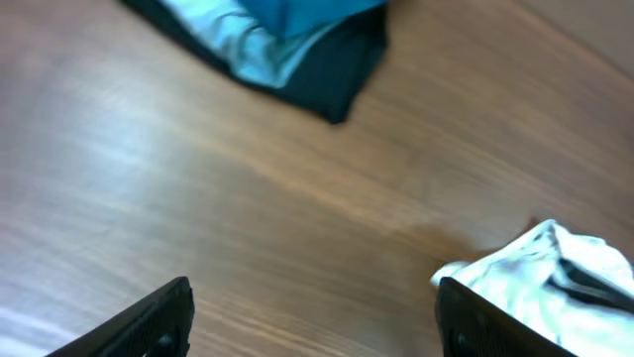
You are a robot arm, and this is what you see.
Query: In the picture from the camera on the wrist, what's the up/down difference between the black garment at pixel (x=340, y=60) and the gripper's direction line (mm)?
Result: 36 mm up
Query: so is the black garment at pixel (x=340, y=60) left of the tool tip or what
Yes or no?
Result: no
Query: What forward distance along the gripper's pointing direction separates the fingertips from the black garment at pixel (x=340, y=60) (mm)?
Result: around 281 mm
